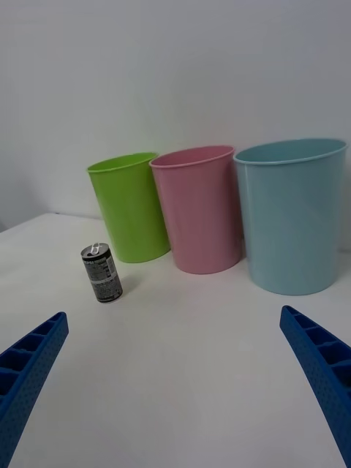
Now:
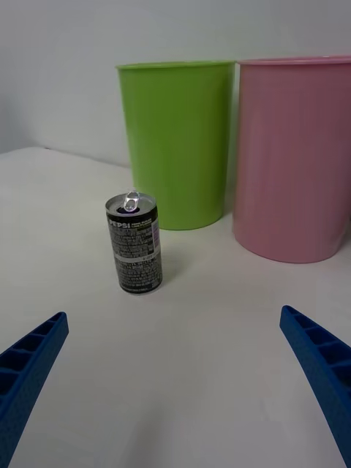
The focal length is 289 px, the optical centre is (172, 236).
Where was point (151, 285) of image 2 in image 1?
[113, 296]
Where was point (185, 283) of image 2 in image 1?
[135, 294]
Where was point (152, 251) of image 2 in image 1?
[110, 275]
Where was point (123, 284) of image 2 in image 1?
[97, 298]
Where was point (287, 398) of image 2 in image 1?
[173, 342]
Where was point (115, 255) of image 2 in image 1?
[90, 280]
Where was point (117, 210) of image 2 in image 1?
[87, 254]
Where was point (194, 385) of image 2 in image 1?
[127, 341]
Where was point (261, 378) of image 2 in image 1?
[163, 335]
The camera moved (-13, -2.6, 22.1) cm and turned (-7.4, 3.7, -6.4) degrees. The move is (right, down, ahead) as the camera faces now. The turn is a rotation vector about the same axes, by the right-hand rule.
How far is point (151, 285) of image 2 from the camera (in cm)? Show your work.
In image 1: (113, 296)
Lens distortion: small
Without the rotation = (113, 296) rotated by (7.4, -3.7, 6.4) degrees = (90, 251)
Parallax in x = 90 - 151 = -61 px
Pixels from centre = 90 - 172 = -82 px
Depth = (focal length * move right - pixels from centre * move ahead) / parallax = (289 * (-13) - (-82) * 22.1) / (-61) = (-3757 - (-1812.2)) / (-61) = -1944.8 / (-61) = 31.9 cm
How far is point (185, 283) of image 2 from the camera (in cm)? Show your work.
In image 1: (135, 294)
Lens distortion: small
Without the rotation = (135, 294) rotated by (7.4, -3.7, 6.4) degrees = (112, 251)
Parallax in x = 112 - 185 = -73 px
Pixels from centre = 112 - 172 = -60 px
Depth = (focal length * move right - pixels from centre * move ahead) / parallax = (289 * (-13) - (-60) * 22.1) / (-73) = (-3757 - (-1326)) / (-73) = -2431 / (-73) = 33.3 cm
